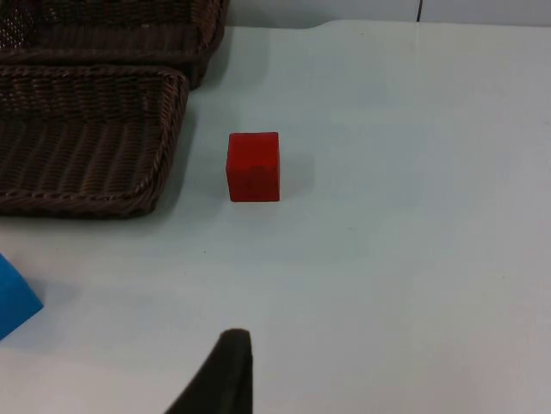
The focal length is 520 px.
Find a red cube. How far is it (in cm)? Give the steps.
Position in the image: (253, 153)
Endpoints: (253, 133), (253, 201)
Size in pixels = 201 - 133 = 68 px
Physical size ≈ 6.6 cm
Depth = focal length × physical size / size in pixels = 520 × 6.6 / 68 = 50.5 cm
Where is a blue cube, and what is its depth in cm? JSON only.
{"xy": [20, 304], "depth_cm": 42.9}
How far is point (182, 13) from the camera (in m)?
0.700
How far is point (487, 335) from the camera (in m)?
0.419
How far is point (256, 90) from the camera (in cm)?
63.5
